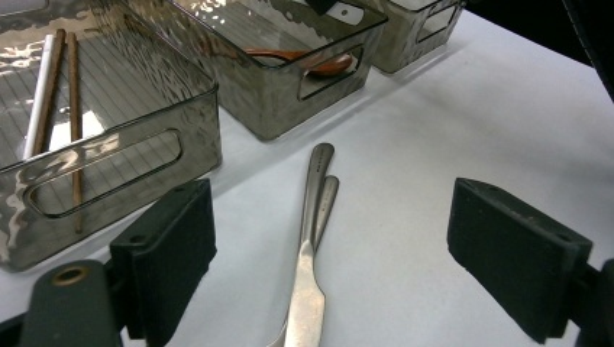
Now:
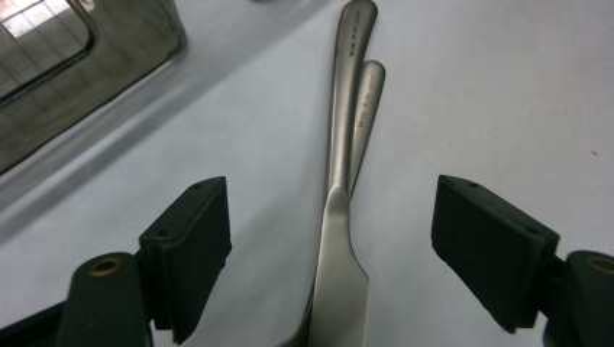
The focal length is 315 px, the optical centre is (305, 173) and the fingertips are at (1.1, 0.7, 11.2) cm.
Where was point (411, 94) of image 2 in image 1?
[356, 195]
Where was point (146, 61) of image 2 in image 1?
[197, 171]
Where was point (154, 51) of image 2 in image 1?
[203, 166]
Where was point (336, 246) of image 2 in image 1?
[304, 278]
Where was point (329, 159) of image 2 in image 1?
[302, 227]
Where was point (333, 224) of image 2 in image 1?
[303, 263]
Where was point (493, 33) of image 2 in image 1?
[406, 163]
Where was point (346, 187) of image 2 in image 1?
[313, 242]
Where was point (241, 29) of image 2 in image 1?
[254, 156]
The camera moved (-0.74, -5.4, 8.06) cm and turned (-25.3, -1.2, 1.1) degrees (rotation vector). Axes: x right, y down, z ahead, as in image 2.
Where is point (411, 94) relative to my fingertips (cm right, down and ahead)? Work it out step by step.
Match in image 1: (356, 195)
Lens distortion: small
Corrected for the turn = (356, 195) rotated by (25.3, 1.2, -1.1) degrees = (366, 49)
Shift in x = 366 − 411 = -45 px
Pixels from centre = 366 − 305 = 61 px
Depth = (focal length × move right − pixels from centre × move ahead) ÷ shift = (315 × (-0.74) − 61 × 8.06) ÷ (-45) = (-233.1 − 491.66) ÷ (-45) = -724.76 ÷ (-45) = 16.1 cm
Right of the camera = (x − centre x) × depth ÷ focal length = (411 − 305) × 16.1 ÷ 315 = 5.4 cm
Down from the camera = (y − centre y) × depth ÷ focal length = (94 − 173) × 16.1 ÷ 315 = -4.0 cm
Offset = (right, down, depth) − fingertips = (5.4, -4.0, 16.1) − (1.1, 0.7, 11.2) = (4.3, -4.7, 4.9) cm
Would the fingertips close on that exact spot? no
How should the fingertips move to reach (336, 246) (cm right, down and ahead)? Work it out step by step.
Match in image 1: (304, 278)
Lens distortion: small
Corrected for the turn = (304, 278) rotated by (25.3, 1.2, -1.1) degrees = (311, 135)
Shift in y = 135 − 246 = -111 px
Pixels from centre = 135 − 173 = -38 px
Depth = (focal length × move down − pixels from centre × move ahead) ÷ shift = (315 × (-5.4) − (-38) × 8.06) ÷ (-111) = (-1701 − (-306.28)) ÷ (-111) = -1394.72 ÷ (-111) = 12.6 cm
Right of the camera = (x − centre x) × depth ÷ focal length = (336 − 305) × 12.6 ÷ 315 = 1.2 cm
Down from the camera = (y − centre y) × depth ÷ focal length = (246 − 173) × 12.6 ÷ 315 = 2.9 cm
Offset = (right, down, depth) − fingertips = (1.2, 2.9, 12.6) − (1.1, 0.7, 11.2) = (0.1, 2.2, 1.4) cm
Would the fingertips close on that exact spot? no
